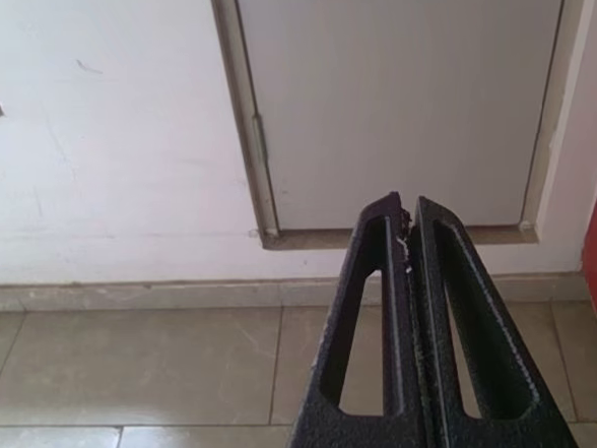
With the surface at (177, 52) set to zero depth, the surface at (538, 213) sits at 20.7 centimetres.
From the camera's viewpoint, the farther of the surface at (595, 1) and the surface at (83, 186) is the surface at (83, 186).
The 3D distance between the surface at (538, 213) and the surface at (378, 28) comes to 50.5 centimetres.
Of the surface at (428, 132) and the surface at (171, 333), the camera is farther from the surface at (171, 333).
